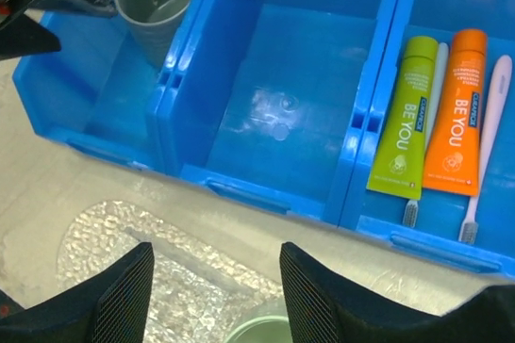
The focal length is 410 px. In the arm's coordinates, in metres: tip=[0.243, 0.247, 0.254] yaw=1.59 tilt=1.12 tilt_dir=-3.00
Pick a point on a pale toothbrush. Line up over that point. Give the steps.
Pale toothbrush: at (503, 69)
Spot straight below the gripper: (284, 282)
Offset right in the image: about 0.211 m
Offset up in the image: about 0.179 m
Image right, in the arm's axes = (cos(yaw), sin(yaw)) = (cos(1.59), sin(1.59)) = (-0.019, 1.000)
Image up, in the arm's axes = (-sin(yaw), cos(yaw)) = (-1.000, -0.019)
Move = offset right * image right + offset up * image up = 0.211 * (-0.019, 1.000) + 0.179 * (-1.000, -0.019) = (-0.183, 0.208) m
Target = tip + move = (0.243, 0.247) + (-0.183, 0.208) = (0.060, 0.455) m
Length of the move = sqrt((-0.183)^2 + 0.208^2) = 0.277 m
Already lined up (within 0.02 m)? 0.277 >= 0.02, so no
